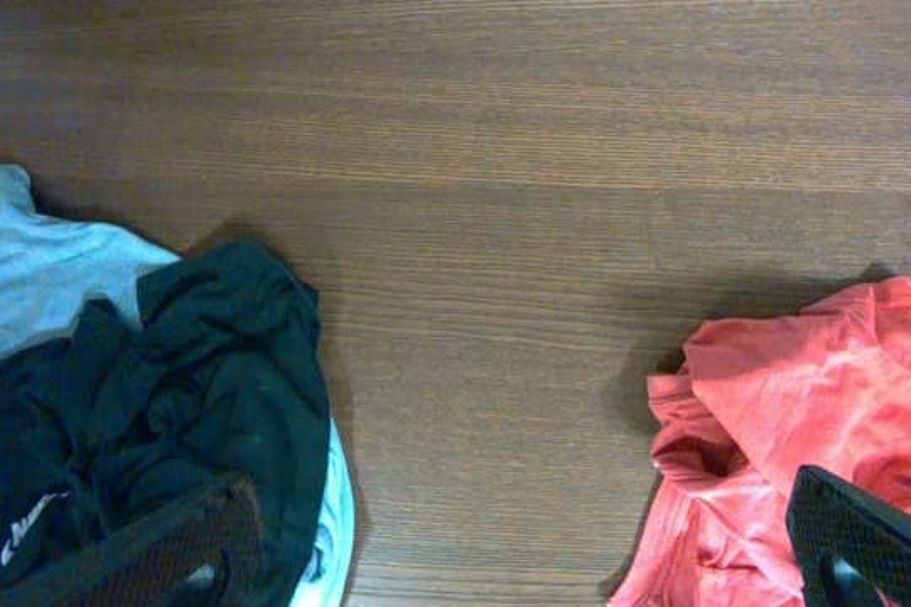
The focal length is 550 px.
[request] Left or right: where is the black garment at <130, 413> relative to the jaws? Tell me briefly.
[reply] To bring the tool in line with the black garment at <130, 413>, nudge it left.
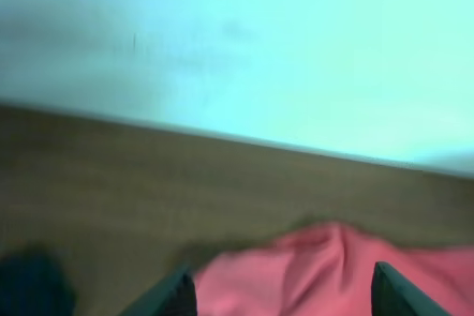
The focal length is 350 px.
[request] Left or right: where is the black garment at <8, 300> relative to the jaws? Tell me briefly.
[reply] To bring the tool in line with the black garment at <8, 300>, nudge it left.
